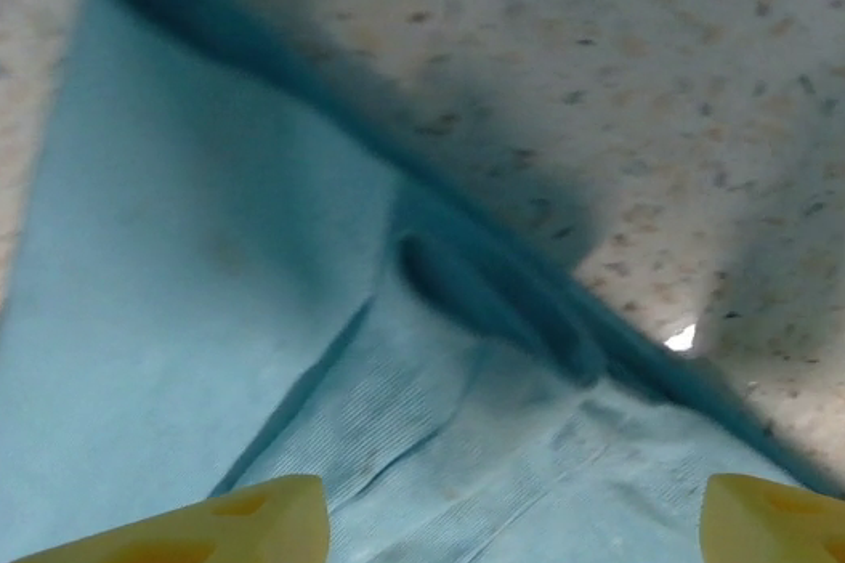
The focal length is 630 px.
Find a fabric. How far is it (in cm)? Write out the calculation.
Position in the image: (254, 297)
Edges: (22, 244), (764, 435)
Span in pixels = √((764 − 22)² + (435 − 244)²) = 766 px
Actual span ≈ 14.5 cm
Distance from the camera = focal length × actual span / span in pixels = 630 × 14.5 / 766 = 11.9 cm
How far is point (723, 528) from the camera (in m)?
0.086
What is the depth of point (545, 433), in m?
0.109
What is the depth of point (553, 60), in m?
0.085
